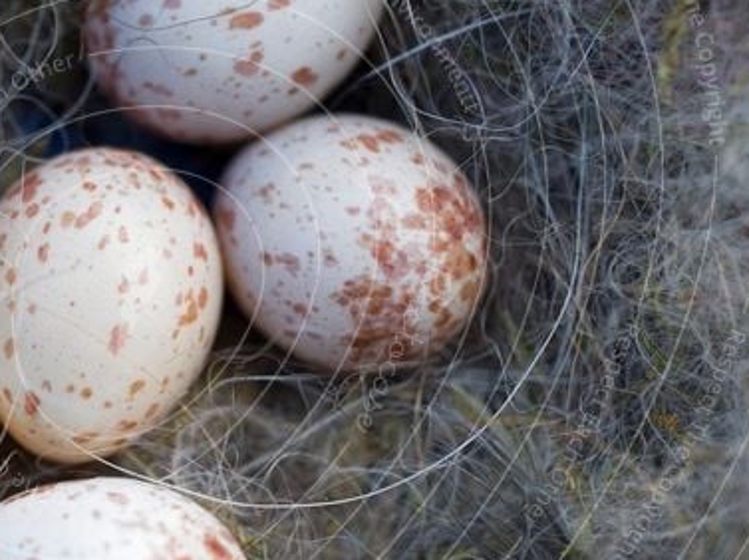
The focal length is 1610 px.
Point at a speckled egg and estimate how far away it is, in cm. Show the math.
Pixel: (92, 302)
Endpoints: (52, 457), (132, 151)
Size in pixels = √((132 - 52)² + (457 - 151)²) = 316 px
True size ≈ 1.7 cm
Depth = focal length · true size / size in pixels = 1610 · 1.7 / 316 = 8.7 cm
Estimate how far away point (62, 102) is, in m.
0.094
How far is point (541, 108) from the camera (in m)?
0.088
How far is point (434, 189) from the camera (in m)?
0.086
